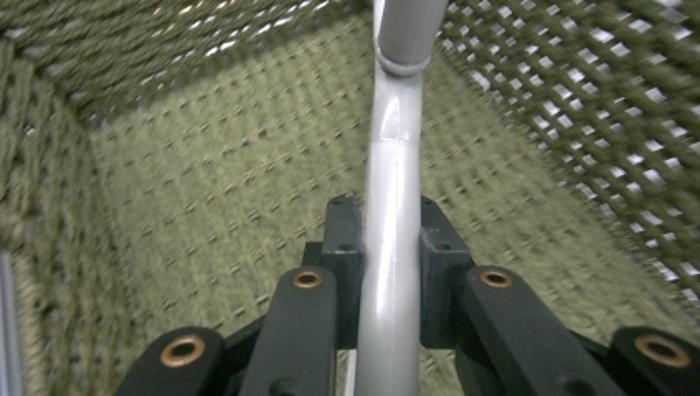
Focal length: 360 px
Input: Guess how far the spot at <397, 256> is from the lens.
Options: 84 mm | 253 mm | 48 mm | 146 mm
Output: 84 mm
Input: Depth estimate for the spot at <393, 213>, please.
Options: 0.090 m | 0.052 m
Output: 0.090 m
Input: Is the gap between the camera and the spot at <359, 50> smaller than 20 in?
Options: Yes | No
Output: Yes
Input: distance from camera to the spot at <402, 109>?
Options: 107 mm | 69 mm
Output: 107 mm
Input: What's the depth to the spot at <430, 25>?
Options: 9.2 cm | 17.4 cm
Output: 9.2 cm
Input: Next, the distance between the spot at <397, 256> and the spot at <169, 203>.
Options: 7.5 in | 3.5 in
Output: 7.5 in
